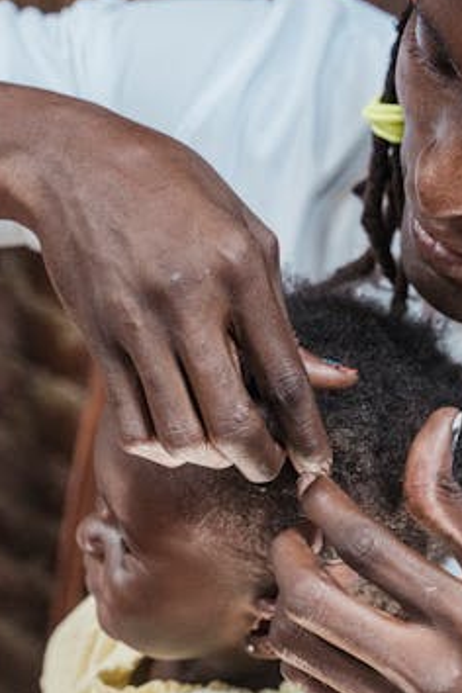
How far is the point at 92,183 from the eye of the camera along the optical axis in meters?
0.93

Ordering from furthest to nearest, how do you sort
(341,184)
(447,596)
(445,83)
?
(341,184) > (445,83) > (447,596)

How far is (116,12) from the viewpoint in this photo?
1.27 metres

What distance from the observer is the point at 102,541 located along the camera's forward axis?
1.02 m

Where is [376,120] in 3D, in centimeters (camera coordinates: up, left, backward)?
(12, -8, -105)

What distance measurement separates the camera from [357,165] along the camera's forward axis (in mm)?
1194

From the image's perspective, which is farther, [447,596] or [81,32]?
[81,32]

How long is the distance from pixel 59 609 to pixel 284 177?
496 millimetres

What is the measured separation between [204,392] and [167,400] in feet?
0.06

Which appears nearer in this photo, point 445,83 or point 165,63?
point 445,83

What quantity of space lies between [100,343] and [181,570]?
15 cm

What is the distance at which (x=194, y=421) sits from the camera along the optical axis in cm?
86

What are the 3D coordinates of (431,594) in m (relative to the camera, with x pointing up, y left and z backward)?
(-0.10, -0.08, -0.77)

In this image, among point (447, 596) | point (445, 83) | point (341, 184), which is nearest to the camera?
point (447, 596)

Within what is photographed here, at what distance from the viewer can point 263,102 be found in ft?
3.97

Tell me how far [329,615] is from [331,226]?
460mm

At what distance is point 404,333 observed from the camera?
3.38ft

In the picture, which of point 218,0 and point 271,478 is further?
point 218,0

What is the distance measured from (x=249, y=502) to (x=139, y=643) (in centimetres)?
12

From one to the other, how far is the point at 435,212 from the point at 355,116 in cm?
27

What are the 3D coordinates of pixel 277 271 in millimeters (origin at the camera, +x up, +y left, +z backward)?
(36, -22, -903)

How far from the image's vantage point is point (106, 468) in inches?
39.6

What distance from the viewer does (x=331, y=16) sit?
49.3 inches
